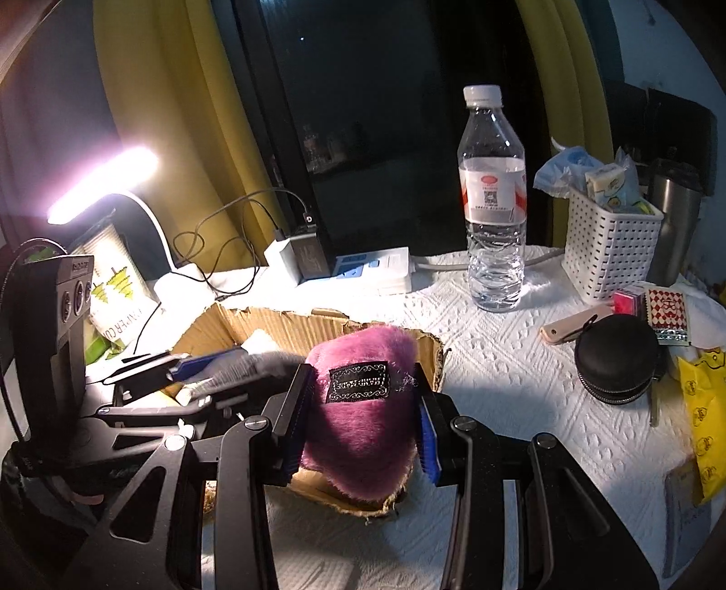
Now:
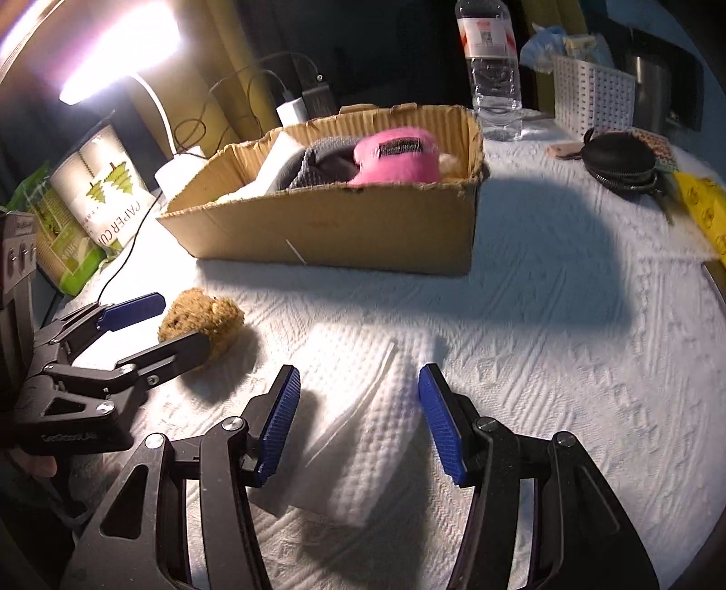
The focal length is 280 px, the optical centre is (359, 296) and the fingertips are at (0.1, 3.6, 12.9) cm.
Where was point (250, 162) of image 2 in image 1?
[236, 325]
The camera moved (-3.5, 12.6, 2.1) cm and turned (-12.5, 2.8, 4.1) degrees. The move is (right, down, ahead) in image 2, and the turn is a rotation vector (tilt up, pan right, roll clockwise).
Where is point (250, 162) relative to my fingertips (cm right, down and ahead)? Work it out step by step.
In image 1: (236, 325)
Lens distortion: too large to triangulate
Depth by eye: about 26.9 cm
Right of the camera: about -12.2 cm
Down from the camera: about -15.0 cm
Offset = (right, down, depth) - fingertips = (-12.2, -15.0, 26.9) - (0.1, 3.6, 12.9) = (-12.3, -18.6, 14.0) cm
Would the fingertips close on that exact spot? no
